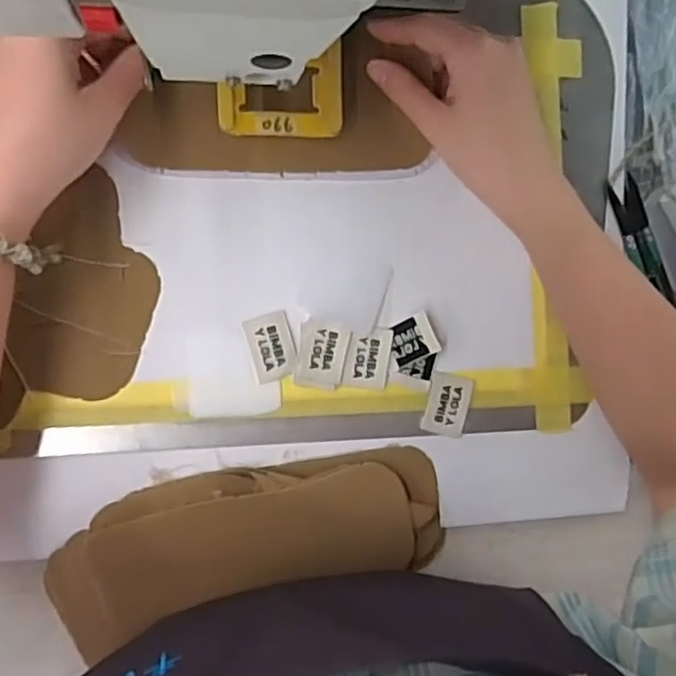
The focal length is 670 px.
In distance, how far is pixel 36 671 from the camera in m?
0.431

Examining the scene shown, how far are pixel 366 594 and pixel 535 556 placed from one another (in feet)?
0.519

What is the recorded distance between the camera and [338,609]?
32.0 cm

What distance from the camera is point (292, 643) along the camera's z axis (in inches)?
11.17

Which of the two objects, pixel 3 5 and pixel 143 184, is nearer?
pixel 3 5

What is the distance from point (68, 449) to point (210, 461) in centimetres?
8.1

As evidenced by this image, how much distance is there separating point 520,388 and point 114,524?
26.5 cm

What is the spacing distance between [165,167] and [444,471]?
0.254m

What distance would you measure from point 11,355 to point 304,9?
258 mm

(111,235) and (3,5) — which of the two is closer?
(3,5)

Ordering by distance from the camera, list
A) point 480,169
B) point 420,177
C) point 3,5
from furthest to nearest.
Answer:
1. point 420,177
2. point 480,169
3. point 3,5

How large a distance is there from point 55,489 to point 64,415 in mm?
44

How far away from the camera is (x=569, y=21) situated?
434 millimetres

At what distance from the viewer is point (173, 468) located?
40.1 centimetres

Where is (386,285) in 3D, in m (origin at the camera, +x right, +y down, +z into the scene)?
(0.031, -0.033, 0.419)

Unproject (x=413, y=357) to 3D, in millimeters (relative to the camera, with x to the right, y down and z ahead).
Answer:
(48, 12, 416)

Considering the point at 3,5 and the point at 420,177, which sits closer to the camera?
the point at 3,5

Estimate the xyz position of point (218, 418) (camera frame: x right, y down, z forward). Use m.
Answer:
(-0.072, 0.049, 0.404)

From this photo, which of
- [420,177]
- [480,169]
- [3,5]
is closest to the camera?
[3,5]

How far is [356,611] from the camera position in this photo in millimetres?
319

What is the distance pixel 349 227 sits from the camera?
41.3 centimetres

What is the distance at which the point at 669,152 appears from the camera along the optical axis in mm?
430

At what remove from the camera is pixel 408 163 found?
421 mm
